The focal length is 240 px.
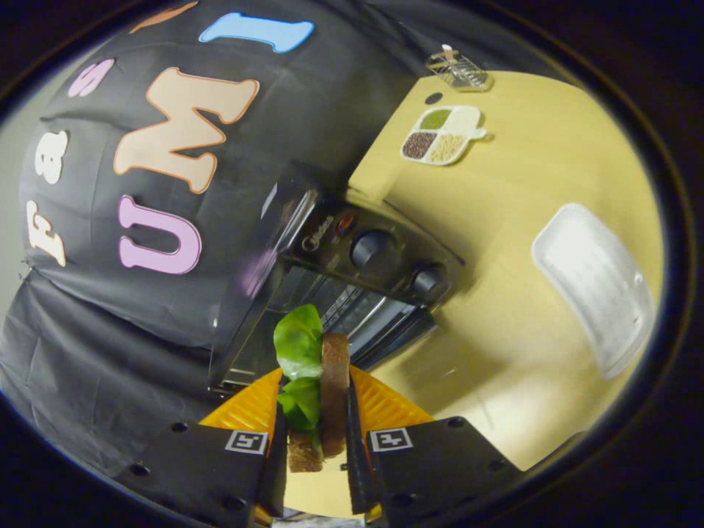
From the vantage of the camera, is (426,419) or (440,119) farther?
(440,119)

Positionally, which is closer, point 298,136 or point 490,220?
point 490,220

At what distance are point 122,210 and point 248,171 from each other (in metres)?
0.416

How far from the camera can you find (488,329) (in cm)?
19.7

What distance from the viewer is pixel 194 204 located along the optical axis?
1.742 feet

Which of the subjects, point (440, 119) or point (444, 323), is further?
point (440, 119)

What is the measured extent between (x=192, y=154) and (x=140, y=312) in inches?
29.54

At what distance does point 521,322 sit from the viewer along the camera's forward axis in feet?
0.566

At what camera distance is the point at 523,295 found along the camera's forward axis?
18.0 cm

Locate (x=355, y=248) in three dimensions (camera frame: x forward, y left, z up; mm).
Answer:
(160, -2, 11)

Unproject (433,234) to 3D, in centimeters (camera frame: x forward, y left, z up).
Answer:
(31.2, -11.2, 4.6)

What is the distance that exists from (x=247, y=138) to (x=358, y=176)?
29.7cm

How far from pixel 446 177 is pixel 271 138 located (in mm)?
426

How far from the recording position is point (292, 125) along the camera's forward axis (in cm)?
48.2

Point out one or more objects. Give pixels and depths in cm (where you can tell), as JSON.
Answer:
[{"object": "white tray", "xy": [595, 286]}, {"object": "food", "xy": [316, 388], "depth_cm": 10.2}, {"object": "toaster oven", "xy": [349, 294]}, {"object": "yellow desk", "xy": [504, 242], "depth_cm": 21.5}, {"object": "small clear container", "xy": [460, 70]}]

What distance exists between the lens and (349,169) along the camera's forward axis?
0.604 m

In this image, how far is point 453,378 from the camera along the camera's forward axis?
206 mm

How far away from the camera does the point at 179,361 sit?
0.691 metres
